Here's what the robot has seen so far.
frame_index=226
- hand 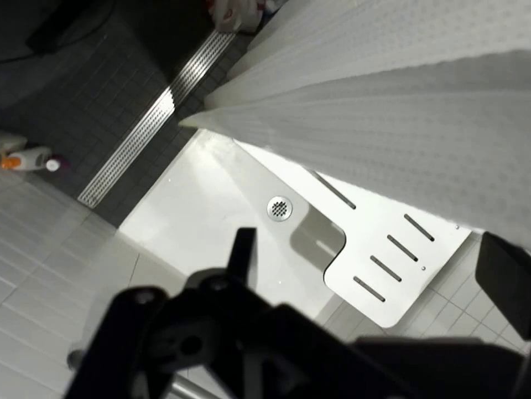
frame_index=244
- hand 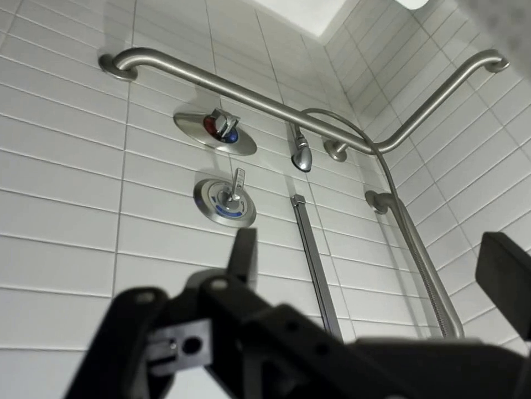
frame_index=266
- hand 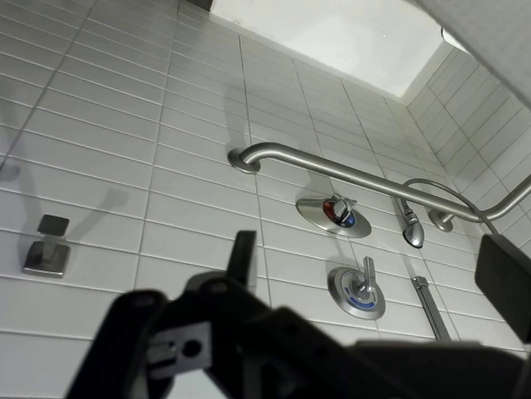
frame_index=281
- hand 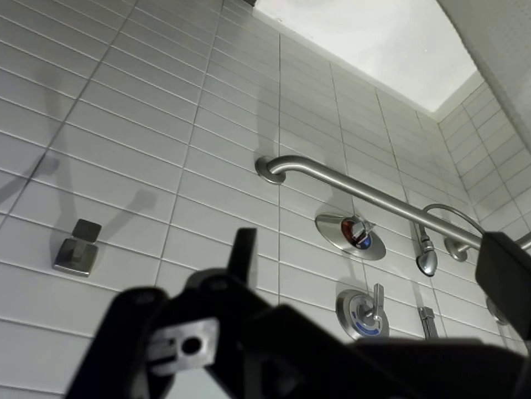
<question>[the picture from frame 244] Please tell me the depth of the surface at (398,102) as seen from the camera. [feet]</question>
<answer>4.3 ft</answer>
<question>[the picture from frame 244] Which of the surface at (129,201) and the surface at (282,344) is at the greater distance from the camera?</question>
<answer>the surface at (129,201)</answer>
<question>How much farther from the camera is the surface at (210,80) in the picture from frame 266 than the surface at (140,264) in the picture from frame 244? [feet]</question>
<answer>1.7 ft</answer>
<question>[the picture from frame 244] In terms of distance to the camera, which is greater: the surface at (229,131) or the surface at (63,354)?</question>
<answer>the surface at (229,131)</answer>
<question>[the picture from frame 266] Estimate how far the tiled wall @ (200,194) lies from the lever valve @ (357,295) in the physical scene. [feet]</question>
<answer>1.2 ft</answer>
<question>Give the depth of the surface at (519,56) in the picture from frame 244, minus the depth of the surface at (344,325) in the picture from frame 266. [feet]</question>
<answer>0.5 ft</answer>
